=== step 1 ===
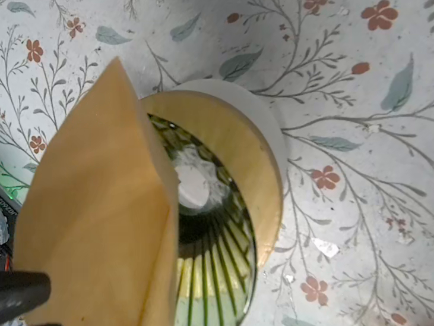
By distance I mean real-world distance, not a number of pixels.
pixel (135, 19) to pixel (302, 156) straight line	15.0 cm
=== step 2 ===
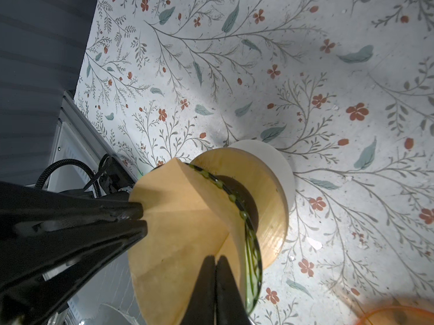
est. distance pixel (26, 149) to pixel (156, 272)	55.5 cm
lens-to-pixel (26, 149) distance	47.5 cm
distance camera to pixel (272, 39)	21.7 cm
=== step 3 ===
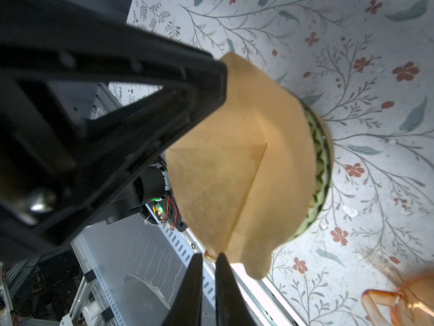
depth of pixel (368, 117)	19.6 cm
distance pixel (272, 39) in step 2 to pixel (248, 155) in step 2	14.8 cm
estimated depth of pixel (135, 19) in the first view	28.9 cm
